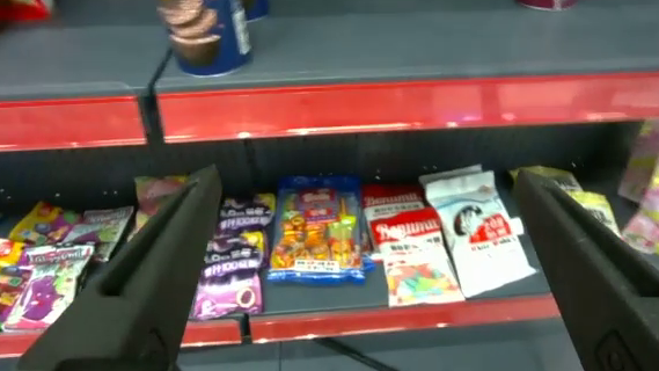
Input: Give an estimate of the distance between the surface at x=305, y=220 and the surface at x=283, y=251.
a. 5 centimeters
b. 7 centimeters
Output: b.
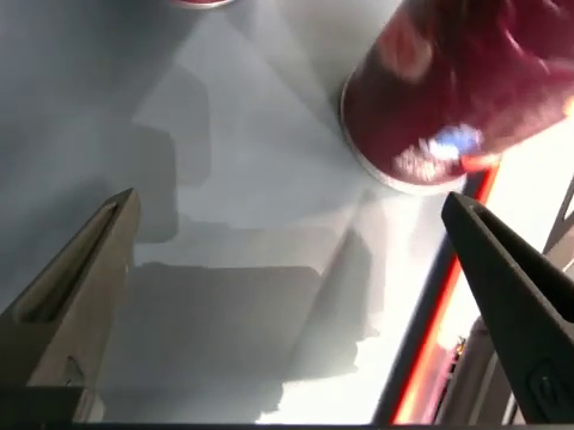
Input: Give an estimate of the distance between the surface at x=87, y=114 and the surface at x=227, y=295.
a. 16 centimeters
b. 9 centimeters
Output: b.
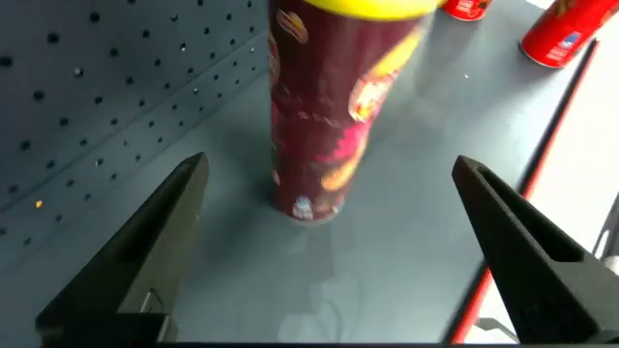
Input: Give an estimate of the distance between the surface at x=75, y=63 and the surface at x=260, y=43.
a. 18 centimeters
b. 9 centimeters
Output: a.
